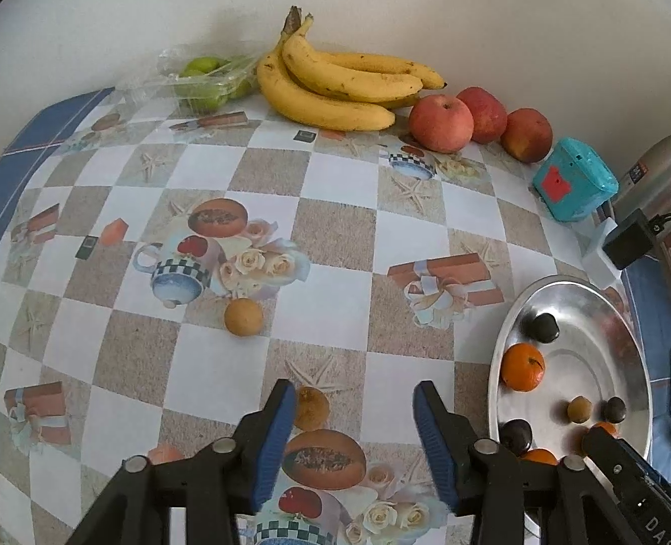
Prompt: How far from the camera would you say point (185, 456) is in cm? A rough figure will do.
Response: about 16 cm

Prompt: Does point (136, 447) lie beyond 30 cm of the camera?
Response: no

Prompt: Tell me how far into the scene point (288, 260) sits, measured from the camera. Give it in cm. A rough figure will do.
Response: about 23 cm

Prompt: From this vantage point, how far off is point (364, 388) in cm? A rough figure will do.
Response: about 20 cm

Prompt: Tell me the distance from the viewpoint to point (481, 226). Give it in cm. A rough figure will do.
Response: about 28 cm

